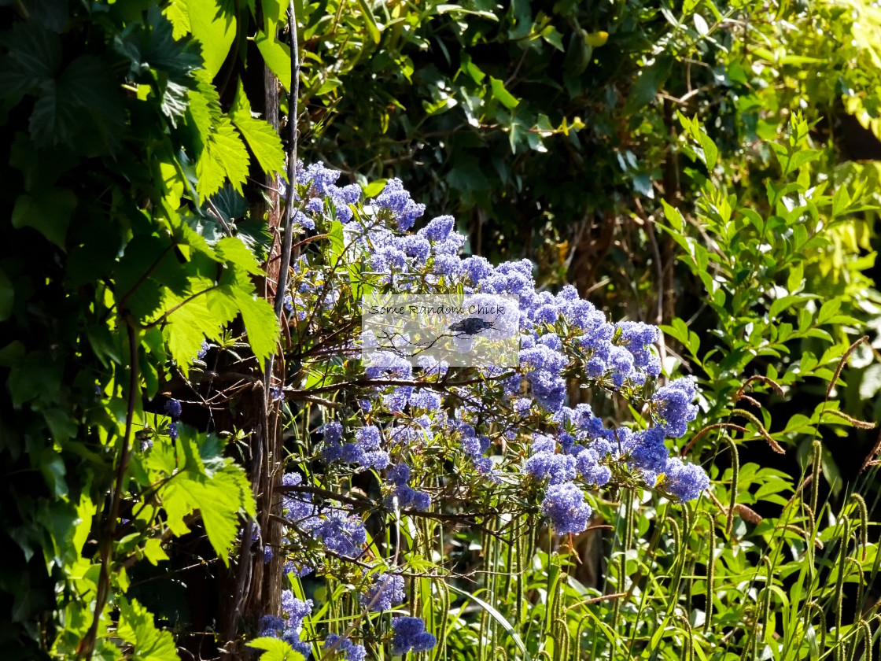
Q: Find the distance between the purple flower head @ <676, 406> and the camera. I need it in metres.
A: Looks like 1.419 metres.
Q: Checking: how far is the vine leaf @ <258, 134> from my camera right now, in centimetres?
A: I'd say 121.9 centimetres.
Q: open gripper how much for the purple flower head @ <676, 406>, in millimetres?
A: Around 46 millimetres, I'd say.
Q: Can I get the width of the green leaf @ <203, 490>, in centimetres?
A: 8.9 centimetres wide.
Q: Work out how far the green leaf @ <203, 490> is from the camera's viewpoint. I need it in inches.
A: That's 43.0 inches.
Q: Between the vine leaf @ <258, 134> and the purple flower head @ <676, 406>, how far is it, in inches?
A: Straight line: 19.8 inches.
